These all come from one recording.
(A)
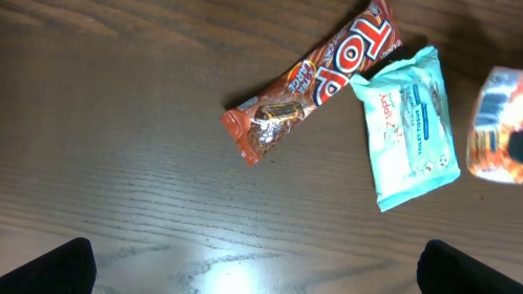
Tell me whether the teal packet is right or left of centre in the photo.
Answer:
right
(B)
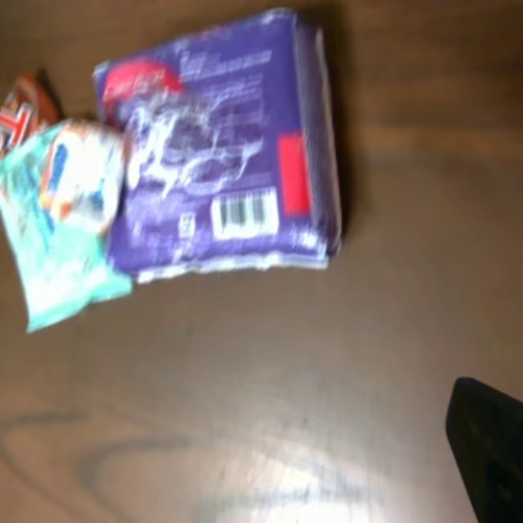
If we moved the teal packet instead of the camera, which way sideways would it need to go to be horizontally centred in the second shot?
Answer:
right
